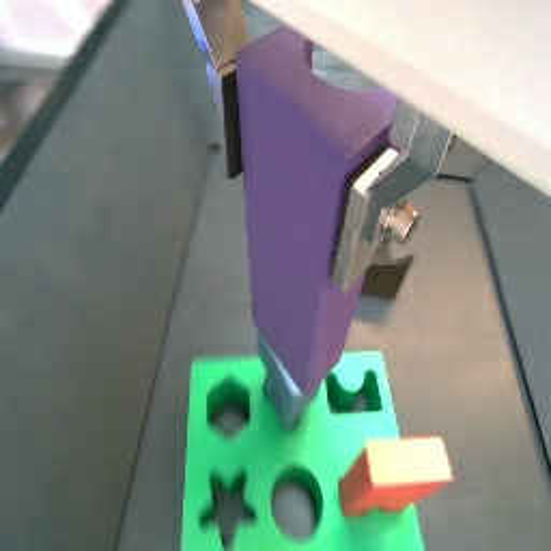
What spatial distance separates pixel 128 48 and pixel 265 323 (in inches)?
17.96

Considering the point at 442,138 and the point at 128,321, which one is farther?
the point at 128,321

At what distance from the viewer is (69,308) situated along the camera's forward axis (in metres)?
0.363

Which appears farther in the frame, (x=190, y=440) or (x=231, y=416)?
(x=231, y=416)

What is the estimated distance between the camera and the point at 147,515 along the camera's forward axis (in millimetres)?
363

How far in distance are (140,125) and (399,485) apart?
0.484 metres

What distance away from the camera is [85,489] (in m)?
0.335

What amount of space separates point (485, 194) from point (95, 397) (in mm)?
658

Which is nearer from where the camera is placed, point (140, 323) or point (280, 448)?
point (280, 448)

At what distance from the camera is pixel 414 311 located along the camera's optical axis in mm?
501

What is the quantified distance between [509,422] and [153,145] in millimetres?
576

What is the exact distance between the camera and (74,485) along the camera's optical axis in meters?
0.328

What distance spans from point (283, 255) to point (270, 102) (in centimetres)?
6.7

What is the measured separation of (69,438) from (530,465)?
52.6 centimetres

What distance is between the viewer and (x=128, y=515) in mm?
362

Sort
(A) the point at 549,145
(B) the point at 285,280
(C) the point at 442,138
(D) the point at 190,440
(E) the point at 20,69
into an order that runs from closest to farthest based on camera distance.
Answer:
(A) the point at 549,145, (C) the point at 442,138, (B) the point at 285,280, (D) the point at 190,440, (E) the point at 20,69

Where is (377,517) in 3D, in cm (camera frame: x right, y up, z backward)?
(10.7, -17.7, -32.9)

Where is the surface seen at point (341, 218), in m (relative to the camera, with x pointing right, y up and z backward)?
(0.029, 0.018, -0.135)

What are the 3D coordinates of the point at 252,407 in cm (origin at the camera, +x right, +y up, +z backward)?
(-1.8, -10.8, -37.2)

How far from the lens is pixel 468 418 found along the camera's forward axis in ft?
1.410

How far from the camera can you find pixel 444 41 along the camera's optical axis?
0.205 feet

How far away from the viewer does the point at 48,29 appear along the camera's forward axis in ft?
2.317

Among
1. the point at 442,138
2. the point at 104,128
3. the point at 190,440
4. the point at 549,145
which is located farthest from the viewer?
the point at 104,128
